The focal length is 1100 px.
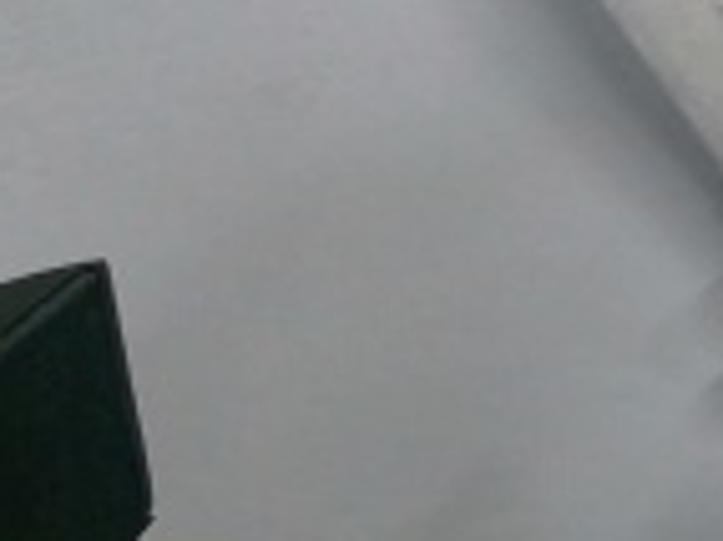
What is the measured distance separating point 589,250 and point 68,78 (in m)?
0.08

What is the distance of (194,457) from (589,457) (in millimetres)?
49

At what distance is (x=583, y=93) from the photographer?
161 millimetres

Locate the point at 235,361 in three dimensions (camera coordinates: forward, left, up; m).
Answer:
(0.148, 0.015, -0.012)

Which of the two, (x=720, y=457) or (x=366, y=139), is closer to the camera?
(x=720, y=457)

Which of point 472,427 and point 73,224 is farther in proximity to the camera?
point 73,224

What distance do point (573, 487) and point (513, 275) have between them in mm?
31

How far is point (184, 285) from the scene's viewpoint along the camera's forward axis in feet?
0.51

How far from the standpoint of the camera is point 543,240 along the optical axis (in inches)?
5.88

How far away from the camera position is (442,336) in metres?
0.14

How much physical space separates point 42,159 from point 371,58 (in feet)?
0.16

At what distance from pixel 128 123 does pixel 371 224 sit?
40 millimetres

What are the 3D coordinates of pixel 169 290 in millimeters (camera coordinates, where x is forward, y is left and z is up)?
(155, 24, -3)

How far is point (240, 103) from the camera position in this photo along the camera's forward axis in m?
0.17

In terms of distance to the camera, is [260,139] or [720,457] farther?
[260,139]

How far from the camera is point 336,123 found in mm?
164

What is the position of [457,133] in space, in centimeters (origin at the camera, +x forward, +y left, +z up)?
(16.1, -1.4, 2.0)

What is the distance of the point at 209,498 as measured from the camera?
0.14m

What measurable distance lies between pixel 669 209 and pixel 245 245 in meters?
0.06

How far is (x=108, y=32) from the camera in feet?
0.59

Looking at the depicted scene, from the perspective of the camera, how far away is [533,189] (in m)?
0.15
